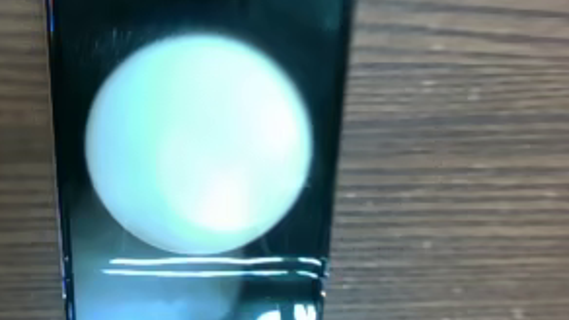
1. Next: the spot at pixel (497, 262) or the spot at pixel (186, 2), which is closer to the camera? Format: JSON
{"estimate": "spot at pixel (186, 2)"}
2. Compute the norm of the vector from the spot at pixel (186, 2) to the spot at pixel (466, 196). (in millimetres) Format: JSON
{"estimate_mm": 92}
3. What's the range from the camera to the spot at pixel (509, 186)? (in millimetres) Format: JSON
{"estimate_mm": 181}
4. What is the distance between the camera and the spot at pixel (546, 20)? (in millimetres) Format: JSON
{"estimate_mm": 171}
